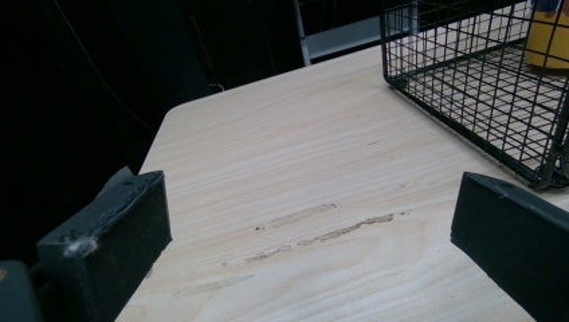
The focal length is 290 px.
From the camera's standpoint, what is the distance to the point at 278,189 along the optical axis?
235 mm

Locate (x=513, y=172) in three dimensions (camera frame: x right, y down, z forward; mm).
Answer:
(148, 7, 188)

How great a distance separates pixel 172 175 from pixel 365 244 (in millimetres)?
211

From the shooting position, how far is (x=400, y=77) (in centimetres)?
34.1

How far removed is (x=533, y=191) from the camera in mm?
171

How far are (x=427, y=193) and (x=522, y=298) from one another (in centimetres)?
13.2

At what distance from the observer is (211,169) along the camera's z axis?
287 millimetres

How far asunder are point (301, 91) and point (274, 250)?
258 millimetres

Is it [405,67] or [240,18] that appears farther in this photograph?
[240,18]

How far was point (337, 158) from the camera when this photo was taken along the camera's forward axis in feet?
0.82

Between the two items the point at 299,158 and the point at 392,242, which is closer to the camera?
the point at 392,242

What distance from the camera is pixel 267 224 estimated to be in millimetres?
205

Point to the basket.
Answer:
(470, 86)

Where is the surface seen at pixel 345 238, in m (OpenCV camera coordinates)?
(0.037, 0.047, 0.178)

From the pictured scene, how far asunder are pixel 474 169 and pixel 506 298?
0.09 m

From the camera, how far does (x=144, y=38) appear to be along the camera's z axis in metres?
1.32

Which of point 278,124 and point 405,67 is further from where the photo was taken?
point 405,67

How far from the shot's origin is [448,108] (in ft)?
0.87
